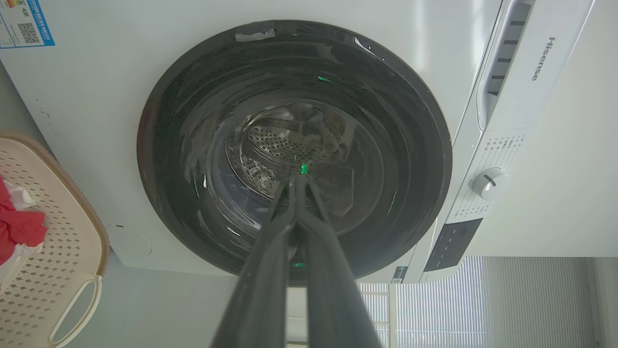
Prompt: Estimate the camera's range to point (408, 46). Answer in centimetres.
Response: approx. 32.7 centimetres

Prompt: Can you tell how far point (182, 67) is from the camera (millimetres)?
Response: approx. 323 millimetres

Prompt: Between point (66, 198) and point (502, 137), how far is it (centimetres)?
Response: approx. 73.0 centimetres

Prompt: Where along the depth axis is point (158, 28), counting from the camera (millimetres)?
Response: approx. 326 millimetres

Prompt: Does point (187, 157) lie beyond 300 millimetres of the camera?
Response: yes

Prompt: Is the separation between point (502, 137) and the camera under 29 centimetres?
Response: no

